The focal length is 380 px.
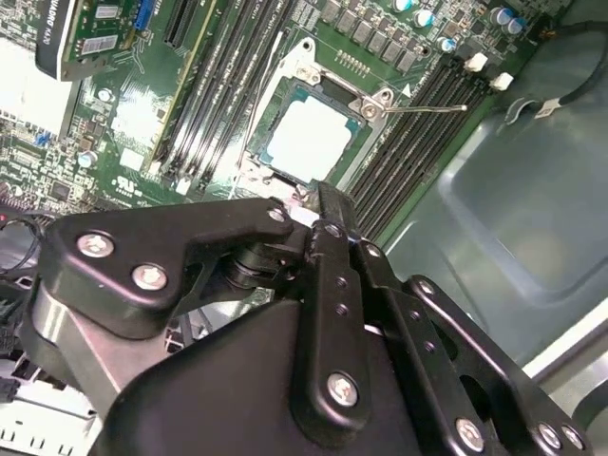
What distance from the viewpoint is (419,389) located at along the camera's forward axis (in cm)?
7.4

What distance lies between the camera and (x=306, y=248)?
113 millimetres

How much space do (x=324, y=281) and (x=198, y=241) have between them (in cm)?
3.1

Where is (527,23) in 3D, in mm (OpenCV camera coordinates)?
(131, -118, 216)

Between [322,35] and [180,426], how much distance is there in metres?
0.215

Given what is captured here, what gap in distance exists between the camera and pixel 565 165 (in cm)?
17.4

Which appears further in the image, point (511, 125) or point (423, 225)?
point (423, 225)

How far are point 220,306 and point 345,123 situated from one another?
0.631ft

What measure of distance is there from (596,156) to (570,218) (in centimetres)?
3.0

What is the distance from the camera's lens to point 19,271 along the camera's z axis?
0.860 feet

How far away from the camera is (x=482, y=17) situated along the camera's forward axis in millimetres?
213

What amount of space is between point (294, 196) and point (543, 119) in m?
0.151

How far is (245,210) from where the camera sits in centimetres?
10.8

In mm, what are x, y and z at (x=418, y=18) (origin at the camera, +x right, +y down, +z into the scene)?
(64, -114, 205)

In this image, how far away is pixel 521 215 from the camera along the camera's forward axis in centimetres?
18.5

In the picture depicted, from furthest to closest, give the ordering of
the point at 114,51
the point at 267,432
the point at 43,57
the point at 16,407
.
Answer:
1. the point at 16,407
2. the point at 114,51
3. the point at 43,57
4. the point at 267,432

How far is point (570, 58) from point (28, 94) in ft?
0.995

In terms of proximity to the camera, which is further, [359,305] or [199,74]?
[199,74]

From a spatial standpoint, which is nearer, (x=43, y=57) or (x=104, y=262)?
(x=104, y=262)

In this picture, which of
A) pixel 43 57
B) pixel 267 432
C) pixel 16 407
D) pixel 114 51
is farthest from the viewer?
pixel 16 407

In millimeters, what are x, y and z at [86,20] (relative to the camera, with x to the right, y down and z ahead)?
(-88, -84, 152)

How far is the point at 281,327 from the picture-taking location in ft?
0.260

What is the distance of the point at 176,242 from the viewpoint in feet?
0.265
